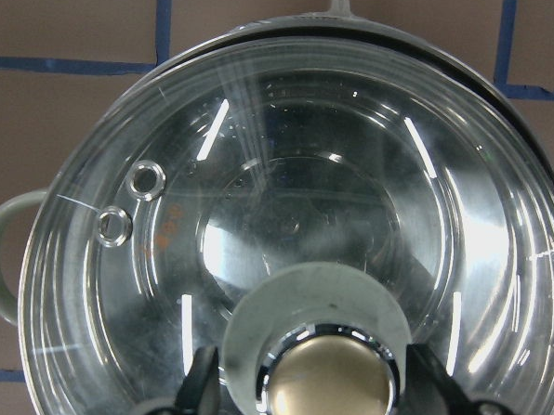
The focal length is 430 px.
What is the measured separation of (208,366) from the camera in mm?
138

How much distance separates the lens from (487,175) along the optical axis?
0.185 meters

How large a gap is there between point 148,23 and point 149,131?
0.515 ft

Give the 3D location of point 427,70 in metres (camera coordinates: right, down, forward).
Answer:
(0.058, -0.053, 0.167)

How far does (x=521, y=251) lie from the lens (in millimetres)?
190

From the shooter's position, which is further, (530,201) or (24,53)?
(24,53)

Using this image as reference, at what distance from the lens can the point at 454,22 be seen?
301 mm

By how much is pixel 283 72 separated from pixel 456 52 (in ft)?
0.611

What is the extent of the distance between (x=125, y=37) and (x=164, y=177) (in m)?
0.163

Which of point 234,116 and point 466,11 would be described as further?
point 466,11

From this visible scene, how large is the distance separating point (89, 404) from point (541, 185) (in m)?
0.213

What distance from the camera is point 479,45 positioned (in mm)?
303

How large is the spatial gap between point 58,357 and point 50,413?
23 mm

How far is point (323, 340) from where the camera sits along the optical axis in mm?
131

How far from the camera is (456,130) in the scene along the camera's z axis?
0.181 metres

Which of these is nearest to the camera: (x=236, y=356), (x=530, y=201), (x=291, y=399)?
(x=291, y=399)

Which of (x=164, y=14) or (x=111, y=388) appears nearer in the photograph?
(x=111, y=388)

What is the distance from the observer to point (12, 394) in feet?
1.112

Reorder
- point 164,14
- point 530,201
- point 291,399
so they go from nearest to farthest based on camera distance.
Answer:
1. point 291,399
2. point 530,201
3. point 164,14

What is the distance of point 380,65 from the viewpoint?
170 mm

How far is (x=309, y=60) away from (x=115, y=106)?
7.8cm

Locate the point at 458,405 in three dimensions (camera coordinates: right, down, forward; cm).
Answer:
(4.7, 5.1, 11.1)

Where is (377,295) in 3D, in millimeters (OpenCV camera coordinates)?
(36, 31, 153)
